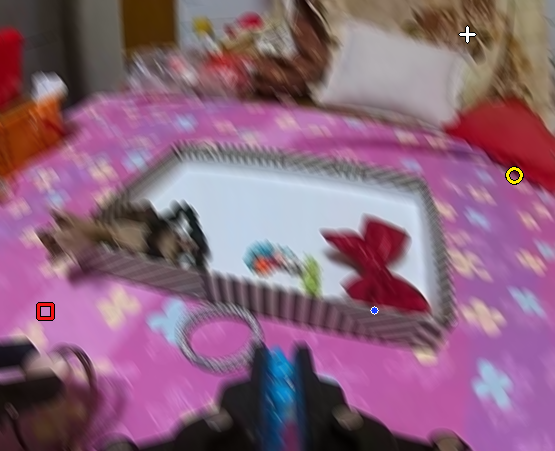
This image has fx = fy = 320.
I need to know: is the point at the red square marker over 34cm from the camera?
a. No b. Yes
a
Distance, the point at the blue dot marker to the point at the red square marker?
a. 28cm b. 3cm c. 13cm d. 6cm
a
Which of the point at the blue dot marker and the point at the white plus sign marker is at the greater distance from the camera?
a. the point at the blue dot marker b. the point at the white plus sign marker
b
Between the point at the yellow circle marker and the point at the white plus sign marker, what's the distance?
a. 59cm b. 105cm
a
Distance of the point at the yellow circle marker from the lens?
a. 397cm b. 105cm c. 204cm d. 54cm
d
